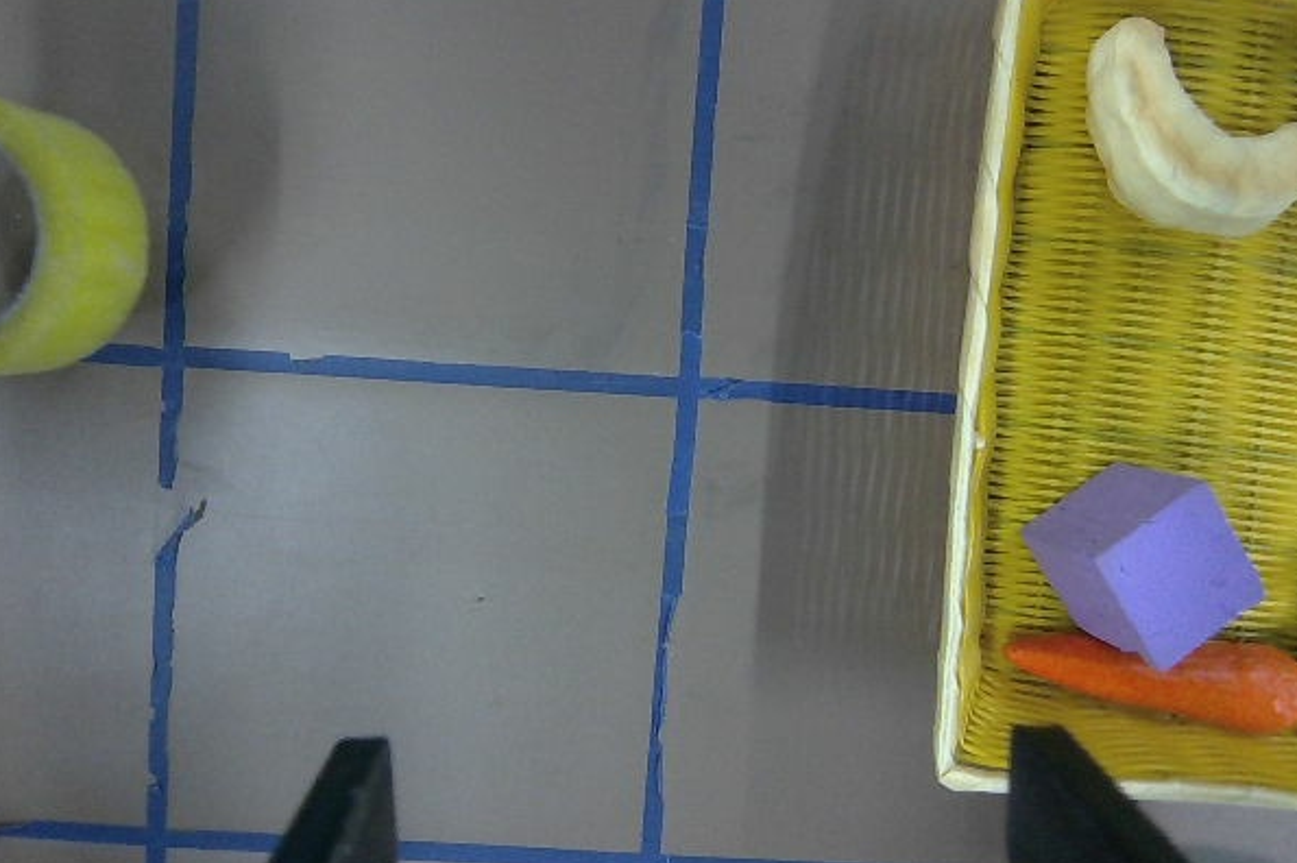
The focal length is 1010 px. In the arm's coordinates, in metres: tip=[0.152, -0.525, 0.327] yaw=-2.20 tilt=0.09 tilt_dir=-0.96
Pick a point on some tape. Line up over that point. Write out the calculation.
Tape: at (83, 284)
Spot straight below the gripper: (630, 503)
Gap right in the image ~ -0.213 m
Gap up in the image ~ 0.100 m
Image right, in the arm's axes = (cos(yaw), sin(yaw)) = (cos(-2.20), sin(-2.20)) = (-0.589, -0.808)
Image up, in the arm's axes = (-sin(yaw), cos(yaw)) = (0.808, -0.589)
Move = gap right * image right + gap up * image up = -0.213 * (-0.589, -0.808) + 0.100 * (0.808, -0.589) = (0.206, 0.113) m
New position = tip + move = (0.152, -0.525) + (0.206, 0.113) = (0.358, -0.412) m
Length of the move = sqrt(0.206**2 + 0.113**2) = 0.235 m
Already lined up (within 0.02 m)? 0.235 >= 0.02, so no
